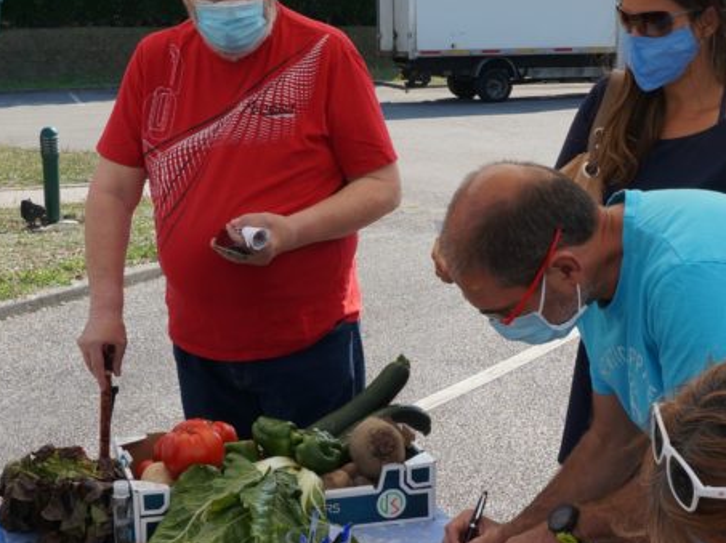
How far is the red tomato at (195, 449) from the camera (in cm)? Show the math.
Opposite edges: (155, 457), (226, 436)
Actual size ≈ 18.0 cm
Size in pixels = √((226 - 155)² + (457 - 436)²) = 74 px
Focal length ≈ 1350 px
Distance = focal length · actual size / size in pixels = 1350 · 18.0 / 74 = 328.4 cm
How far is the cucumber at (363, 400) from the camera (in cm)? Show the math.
Opposite edges: (326, 434), (410, 364)
Actual size ≈ 28.6 cm
Size in pixels = √((410 - 326)² + (434 - 364)²) = 109 px
Distance = focal length · actual size / size in pixels = 1350 · 28.6 / 109 = 354.2 cm
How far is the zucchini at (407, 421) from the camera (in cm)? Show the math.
Opposite edges: (377, 411), (431, 432)
Actual size ≈ 15.0 cm
Size in pixels = √((431 - 377)² + (432 - 411)²) = 58 px
Distance = focal length · actual size / size in pixels = 1350 · 15.0 / 58 = 349.1 cm
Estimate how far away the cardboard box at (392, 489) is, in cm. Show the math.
Opposite edges: (328, 521), (437, 478)
Actual size ≈ 28.3 cm
Size in pixels = √((437 - 328)² + (521 - 478)²) = 117 px
Distance = focal length · actual size / size in pixels = 1350 · 28.3 / 117 = 326.5 cm
